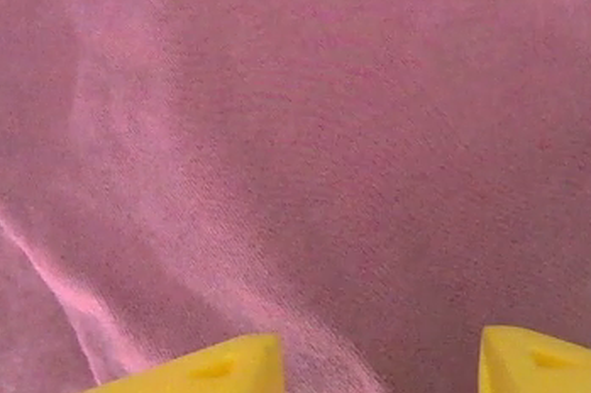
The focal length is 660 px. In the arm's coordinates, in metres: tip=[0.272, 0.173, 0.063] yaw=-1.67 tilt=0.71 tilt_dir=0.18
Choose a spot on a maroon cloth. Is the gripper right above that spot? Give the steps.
Maroon cloth: at (220, 43)
Spot straight below the gripper: (431, 333)
Error right in the image ≈ -0.049 m
Error up in the image ≈ 0.067 m
Image right, in the arm's axes = (cos(yaw), sin(yaw)) = (cos(-1.67), sin(-1.67)) = (-0.099, -0.995)
Image up, in the arm's axes = (-sin(yaw), cos(yaw)) = (0.995, -0.099)
Move = error right × image right + error up × image up = -0.049 × (-0.099, -0.995) + 0.067 × (0.995, -0.099) = (0.072, 0.042) m
Target = tip + move = (0.272, 0.173) + (0.072, 0.042) = (0.344, 0.215) m
Distance to move = √(0.072² + 0.042²) = 0.083 m
Lined up (within 0.02 m)? 0.083 ≥ 0.02, so no
